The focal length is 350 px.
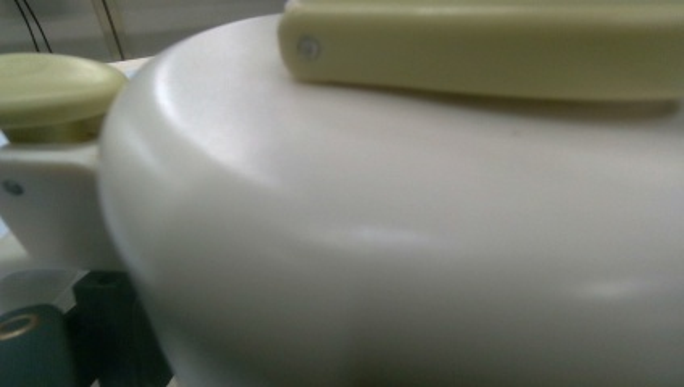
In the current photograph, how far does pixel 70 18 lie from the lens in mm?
1102

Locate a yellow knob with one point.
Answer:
(50,84)

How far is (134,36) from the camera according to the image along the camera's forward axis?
1.23 meters

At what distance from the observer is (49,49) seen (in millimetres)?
1103

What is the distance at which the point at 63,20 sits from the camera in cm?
109.4

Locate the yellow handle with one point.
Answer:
(486, 49)

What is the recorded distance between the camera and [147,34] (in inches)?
49.51

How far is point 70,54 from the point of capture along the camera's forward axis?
1147 millimetres

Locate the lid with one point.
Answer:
[404, 242]
